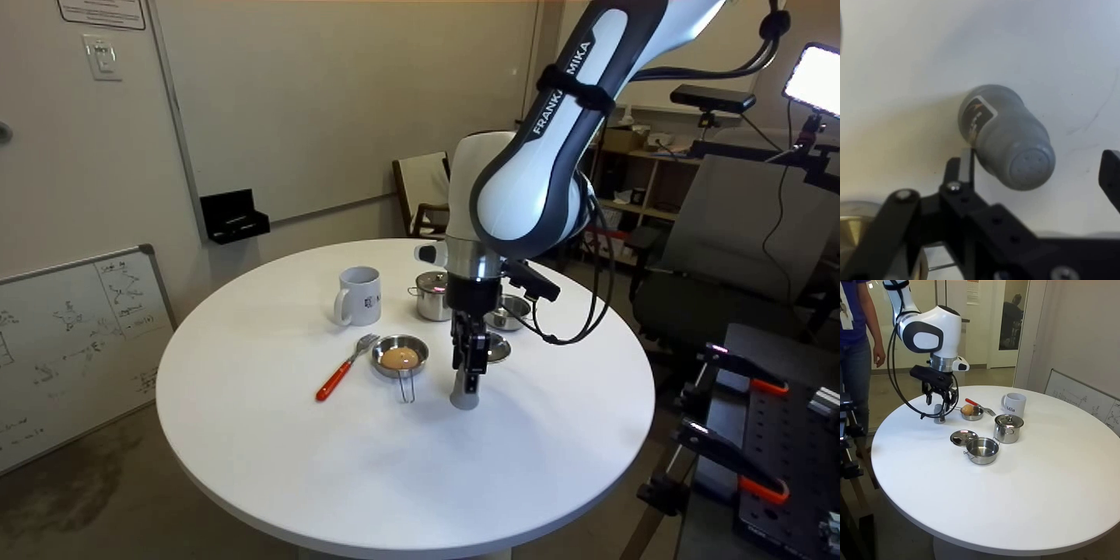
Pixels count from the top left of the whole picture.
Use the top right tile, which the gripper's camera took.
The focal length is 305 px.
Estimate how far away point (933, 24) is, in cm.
17.6
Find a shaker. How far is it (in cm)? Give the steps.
Pixel: (1002, 125)
Edge pixels: (979, 161), (1033, 115)
Apparent size = sqrt((1033 - 979)^2 + (161 - 115)^2) = 71 px
True size ≈ 3.4 cm
Distance from the camera = focal length * true size / apparent size = 305 * 3.4 / 71 = 14.6 cm
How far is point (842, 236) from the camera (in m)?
0.205
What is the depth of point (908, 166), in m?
0.206
